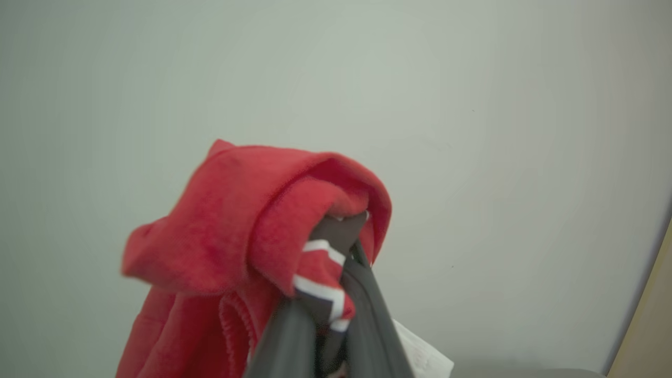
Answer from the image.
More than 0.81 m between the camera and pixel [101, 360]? no
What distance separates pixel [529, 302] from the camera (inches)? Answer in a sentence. From the lens, pixel [529, 302] is about 29.0 in away.
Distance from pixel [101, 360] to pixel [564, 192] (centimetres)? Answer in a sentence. A string stretched from pixel [564, 192] to pixel [101, 360] would measure 122.1 cm.
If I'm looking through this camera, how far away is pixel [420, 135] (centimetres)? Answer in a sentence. From where the picture was taken, pixel [420, 135] is about 59.5 cm away.
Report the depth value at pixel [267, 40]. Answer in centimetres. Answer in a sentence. The range from the camera to pixel [267, 40] is 50.3 cm.
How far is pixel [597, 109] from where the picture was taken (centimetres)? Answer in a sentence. Pixel [597, 109] lies at roughly 66.9 cm from the camera.
